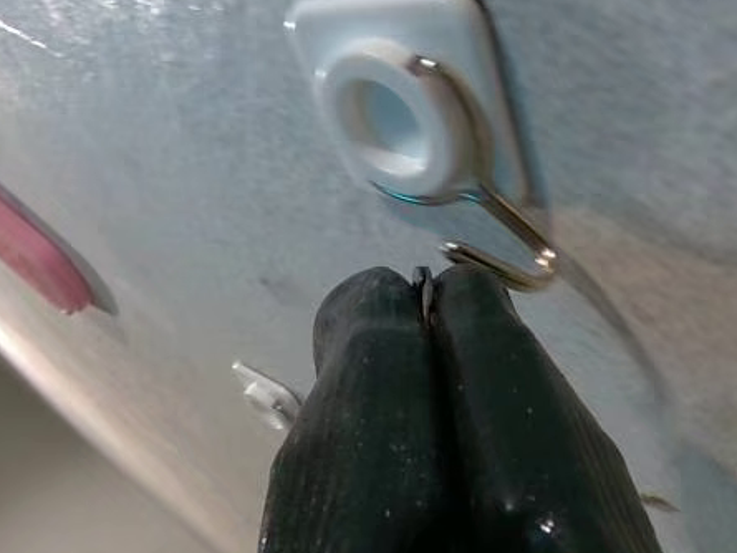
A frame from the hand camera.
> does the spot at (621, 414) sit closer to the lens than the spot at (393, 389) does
no
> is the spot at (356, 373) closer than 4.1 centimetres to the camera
no
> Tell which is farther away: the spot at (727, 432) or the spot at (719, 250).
the spot at (727, 432)
